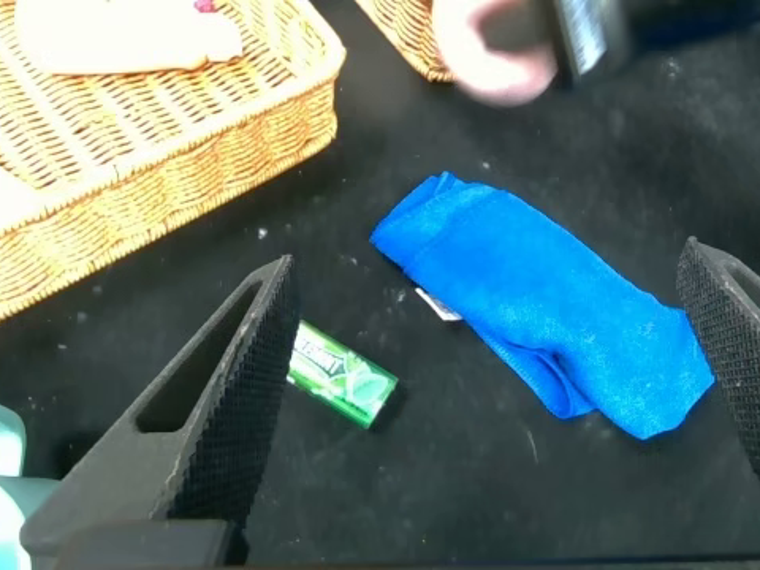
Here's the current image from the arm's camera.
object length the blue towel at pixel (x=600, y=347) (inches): 8
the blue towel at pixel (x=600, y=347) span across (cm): 8
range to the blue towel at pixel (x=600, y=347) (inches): 10
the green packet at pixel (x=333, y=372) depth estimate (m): 0.27
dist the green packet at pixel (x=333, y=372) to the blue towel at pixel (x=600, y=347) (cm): 14
